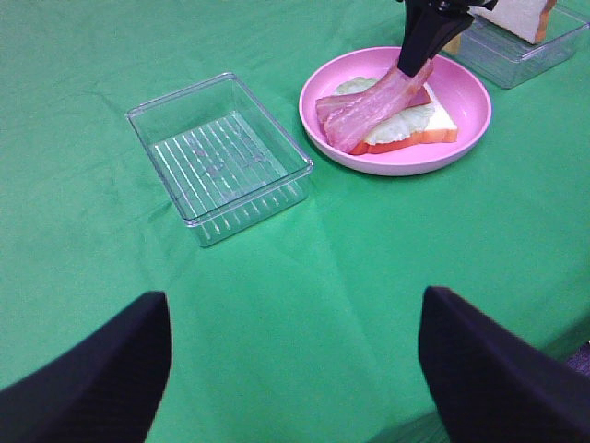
Prompt: State the distance between the gripper fingertips and the green cloth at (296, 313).
Response: roughly 27.4 centimetres

